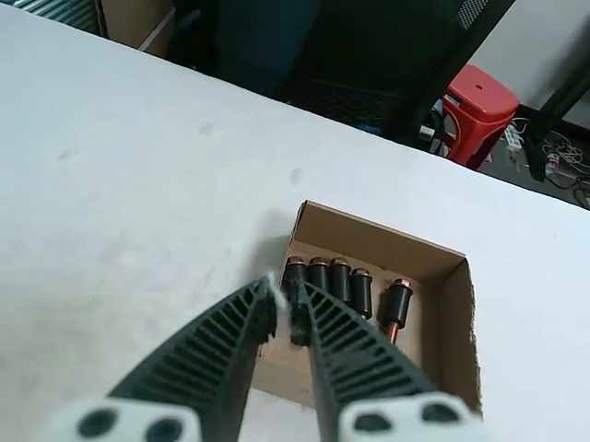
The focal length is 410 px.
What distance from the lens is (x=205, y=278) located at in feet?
1.14

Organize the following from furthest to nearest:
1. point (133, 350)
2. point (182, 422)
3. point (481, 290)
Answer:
point (481, 290), point (133, 350), point (182, 422)

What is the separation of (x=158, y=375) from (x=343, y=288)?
28.4 centimetres

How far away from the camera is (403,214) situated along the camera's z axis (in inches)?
17.82

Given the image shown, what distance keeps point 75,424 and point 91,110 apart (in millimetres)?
432

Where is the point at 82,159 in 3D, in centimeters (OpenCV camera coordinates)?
(-20.8, -5.8, 39.3)

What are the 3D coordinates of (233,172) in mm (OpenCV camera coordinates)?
(-71, -50, 425)

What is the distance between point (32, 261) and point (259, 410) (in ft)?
0.67

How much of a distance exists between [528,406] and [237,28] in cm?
62.6

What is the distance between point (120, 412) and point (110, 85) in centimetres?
47.3

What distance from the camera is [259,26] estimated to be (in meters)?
0.64

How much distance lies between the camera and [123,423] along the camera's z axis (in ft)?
0.23

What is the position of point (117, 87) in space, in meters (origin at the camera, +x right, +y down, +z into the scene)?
(-0.208, -0.151, 0.468)

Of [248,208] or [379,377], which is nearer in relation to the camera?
[379,377]

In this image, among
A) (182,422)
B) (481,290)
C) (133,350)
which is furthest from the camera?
(481,290)

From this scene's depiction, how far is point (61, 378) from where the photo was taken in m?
0.28

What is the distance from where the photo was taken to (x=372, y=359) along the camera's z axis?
94 millimetres

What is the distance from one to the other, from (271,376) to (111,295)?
5.43 inches

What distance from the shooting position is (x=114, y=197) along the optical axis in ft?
1.22

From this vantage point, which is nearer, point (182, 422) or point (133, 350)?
point (182, 422)

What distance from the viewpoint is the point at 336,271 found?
1.229 ft

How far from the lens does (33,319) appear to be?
29.4 cm

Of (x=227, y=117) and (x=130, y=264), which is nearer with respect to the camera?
(x=130, y=264)
